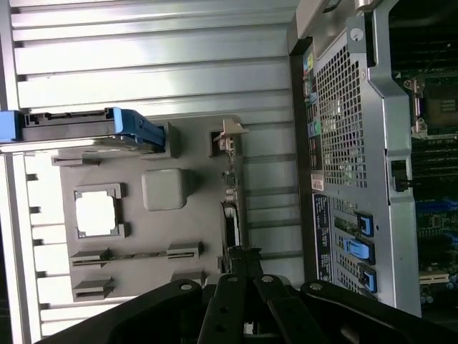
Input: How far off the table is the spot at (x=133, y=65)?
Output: about 0.0cm
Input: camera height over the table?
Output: about 34.3cm
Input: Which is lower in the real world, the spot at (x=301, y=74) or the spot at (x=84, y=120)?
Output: the spot at (x=301, y=74)
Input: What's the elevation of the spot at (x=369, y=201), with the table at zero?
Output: about 14.2cm
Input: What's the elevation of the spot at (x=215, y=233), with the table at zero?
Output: about 0.0cm
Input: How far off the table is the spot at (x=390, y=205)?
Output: about 16.6cm
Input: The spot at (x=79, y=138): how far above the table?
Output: about 15.7cm
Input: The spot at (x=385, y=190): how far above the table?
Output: about 16.4cm
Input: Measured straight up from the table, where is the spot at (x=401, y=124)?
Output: about 16.7cm
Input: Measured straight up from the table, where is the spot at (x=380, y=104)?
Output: about 16.4cm
